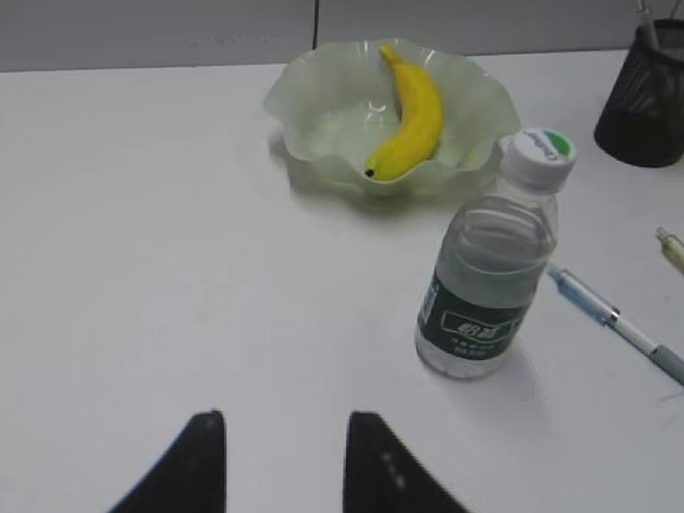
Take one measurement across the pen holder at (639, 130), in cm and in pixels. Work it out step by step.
True size ≈ 11.6 cm
Opposite edges: (639, 27), (639, 165)
Size in pixels = 165 - 27 = 138 px
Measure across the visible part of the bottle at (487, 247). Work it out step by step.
True size ≈ 5.4 cm
Opposite edges: (447, 230), (542, 271)
Size in pixels = √((542 - 447)² + (271 - 230)²) = 103 px
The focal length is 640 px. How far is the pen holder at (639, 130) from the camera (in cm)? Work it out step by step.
Distance = focal length · true size / size in pixels = 640 · 11.6 / 138 = 53.8 cm
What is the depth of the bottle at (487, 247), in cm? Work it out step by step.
Distance = focal length · true size / size in pixels = 640 · 5.4 / 103 = 33.6 cm
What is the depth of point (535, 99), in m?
0.652
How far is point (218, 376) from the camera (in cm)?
42.1
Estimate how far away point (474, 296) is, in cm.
35.8
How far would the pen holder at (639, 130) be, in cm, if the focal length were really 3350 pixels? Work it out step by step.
Distance = focal length · true size / size in pixels = 3350 · 11.6 / 138 = 281.6 cm
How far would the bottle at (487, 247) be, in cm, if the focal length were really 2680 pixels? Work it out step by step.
Distance = focal length · true size / size in pixels = 2680 · 5.4 / 103 = 140.5 cm
